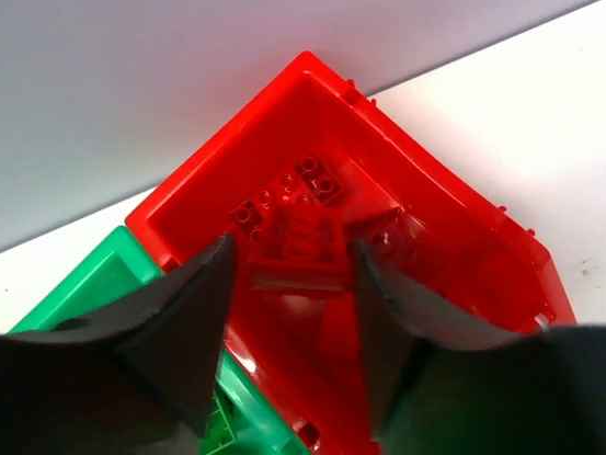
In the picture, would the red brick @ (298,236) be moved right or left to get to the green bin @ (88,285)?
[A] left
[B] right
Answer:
A
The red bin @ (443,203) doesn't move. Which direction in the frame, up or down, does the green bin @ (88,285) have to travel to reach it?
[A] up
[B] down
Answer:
A
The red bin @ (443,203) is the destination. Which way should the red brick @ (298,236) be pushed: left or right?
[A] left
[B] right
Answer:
B
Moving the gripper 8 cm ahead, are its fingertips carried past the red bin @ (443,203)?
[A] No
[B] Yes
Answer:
B
